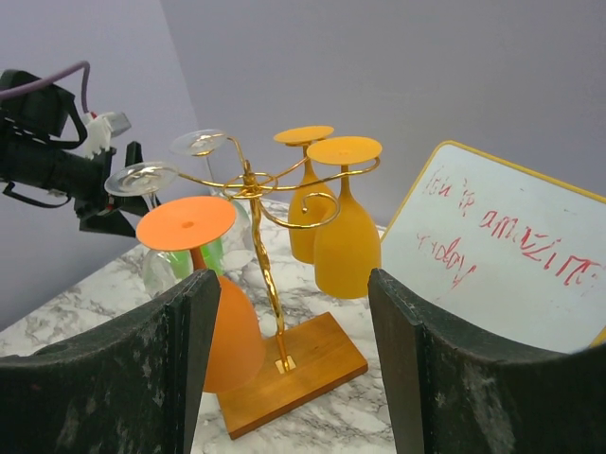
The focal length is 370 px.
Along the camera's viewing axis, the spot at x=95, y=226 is 541 millimeters out.
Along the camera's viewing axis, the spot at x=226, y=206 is 295 millimeters out.
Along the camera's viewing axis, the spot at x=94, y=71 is 775 millimeters out.
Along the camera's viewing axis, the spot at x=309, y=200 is 473 millimeters out.
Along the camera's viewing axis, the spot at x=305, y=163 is 473 millimeters out.
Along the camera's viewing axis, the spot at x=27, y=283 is 757 millimeters out.
